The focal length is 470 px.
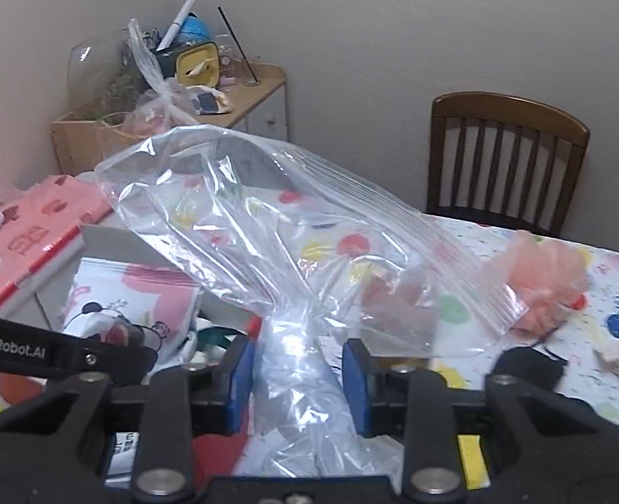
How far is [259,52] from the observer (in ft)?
4.157

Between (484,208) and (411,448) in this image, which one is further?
(484,208)

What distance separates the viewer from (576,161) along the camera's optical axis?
1068 mm

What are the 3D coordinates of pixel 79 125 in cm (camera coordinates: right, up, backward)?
(-46.1, 25.1, -83.2)

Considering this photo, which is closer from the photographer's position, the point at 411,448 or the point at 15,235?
the point at 411,448

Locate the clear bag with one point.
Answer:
(286,238)

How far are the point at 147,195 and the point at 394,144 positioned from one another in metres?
1.202

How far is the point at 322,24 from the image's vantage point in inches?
46.05

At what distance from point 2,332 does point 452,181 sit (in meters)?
1.296

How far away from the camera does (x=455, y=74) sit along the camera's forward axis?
1148 millimetres

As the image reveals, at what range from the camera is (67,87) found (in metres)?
0.807

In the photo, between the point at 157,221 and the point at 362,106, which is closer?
the point at 157,221

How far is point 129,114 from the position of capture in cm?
86.7

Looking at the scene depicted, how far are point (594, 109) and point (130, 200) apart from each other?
1.283m

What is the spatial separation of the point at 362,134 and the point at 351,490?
1.330m

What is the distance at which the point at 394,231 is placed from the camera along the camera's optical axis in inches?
7.71

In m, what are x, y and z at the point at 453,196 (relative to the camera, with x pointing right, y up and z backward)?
(0.423, 0.162, -1.320)

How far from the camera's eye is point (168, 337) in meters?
0.232
